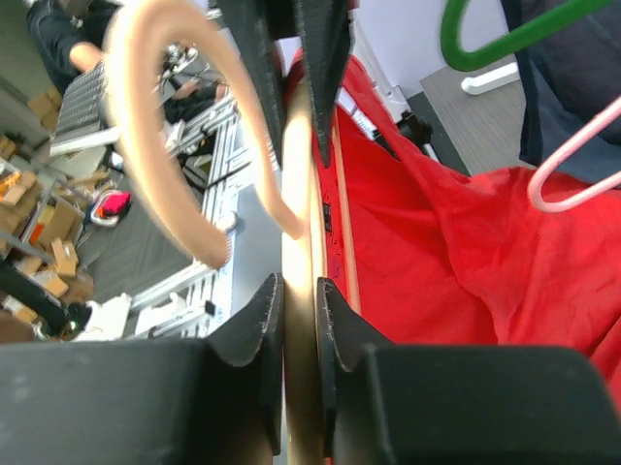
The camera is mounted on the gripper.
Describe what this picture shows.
A gripper's dark fingers hold a beige hanger in front of red fabric, with another dark gripper above and a cluttered workspace with cardboard boxes in the background.

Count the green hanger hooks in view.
There is one green hanger hook.

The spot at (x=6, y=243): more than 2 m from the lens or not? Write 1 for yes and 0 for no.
1

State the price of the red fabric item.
Can't tell from the photo.

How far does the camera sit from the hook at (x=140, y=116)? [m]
0.07

